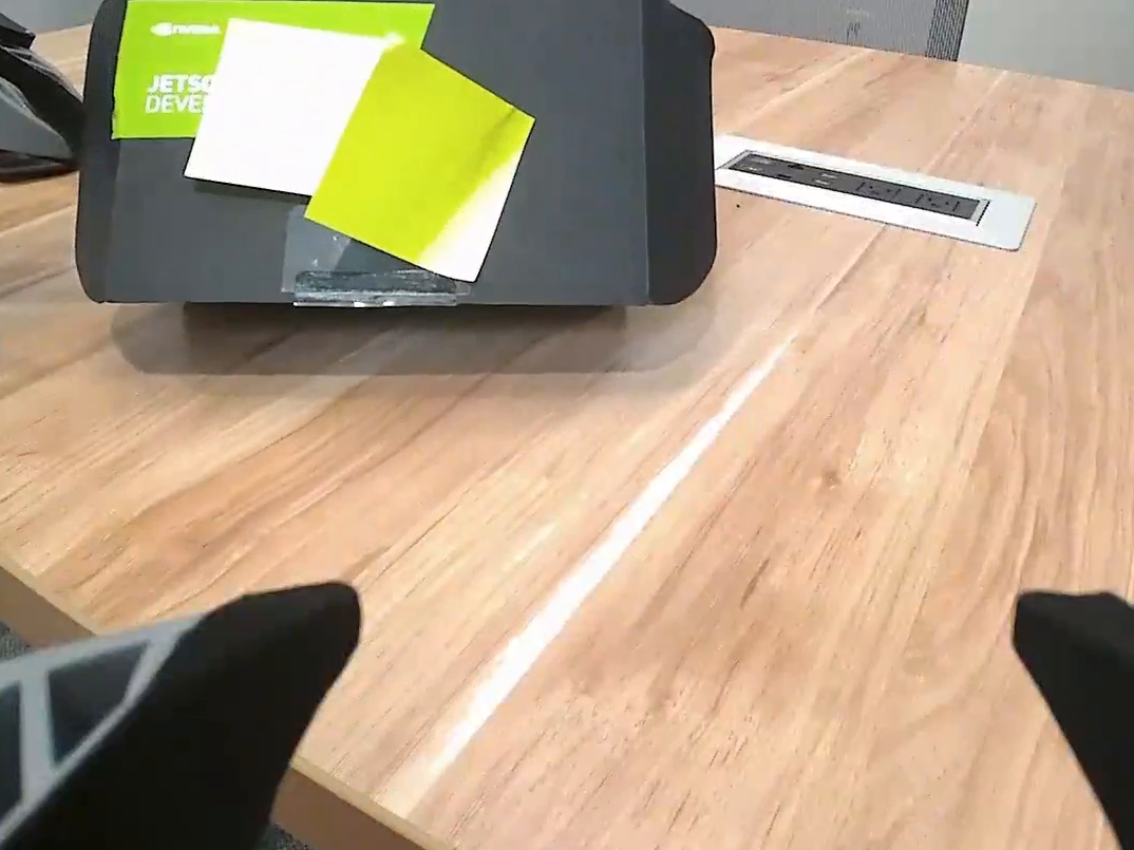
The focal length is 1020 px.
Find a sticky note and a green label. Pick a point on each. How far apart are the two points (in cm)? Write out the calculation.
Sticky note: pixel (419, 178), depth ≈ 44.0 cm
Green label: pixel (166, 55), depth ≈ 42.7 cm
Offset in the image plane ≈ 12.2 cm
Depth offset = 44.0 − 42.7 = 1.3 cm
Total distance = √(offset in the image plane² + depth offset²) = √(12.2² + 1.3²) = 12.3 cm
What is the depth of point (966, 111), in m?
0.971
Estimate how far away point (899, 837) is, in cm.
25.4
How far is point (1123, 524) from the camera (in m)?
0.385
